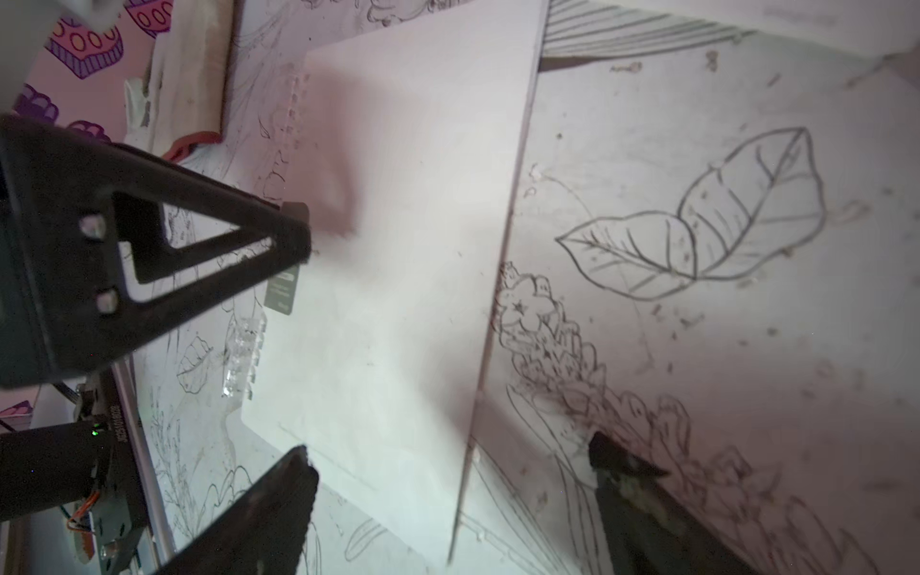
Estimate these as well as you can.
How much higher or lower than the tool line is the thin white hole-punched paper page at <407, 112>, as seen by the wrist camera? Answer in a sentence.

Jog 8.6 cm up.

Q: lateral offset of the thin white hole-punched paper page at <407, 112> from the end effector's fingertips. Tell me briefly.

2.3 cm to the left, more or less.

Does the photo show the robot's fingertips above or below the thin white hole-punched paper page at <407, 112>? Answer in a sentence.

In the photo, the robot's fingertips are below the thin white hole-punched paper page at <407, 112>.

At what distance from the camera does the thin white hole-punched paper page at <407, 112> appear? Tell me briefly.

Roughly 16.0 cm from the viewpoint.

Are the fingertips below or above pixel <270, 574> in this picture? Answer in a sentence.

In the picture, the fingertips are above pixel <270, 574>.

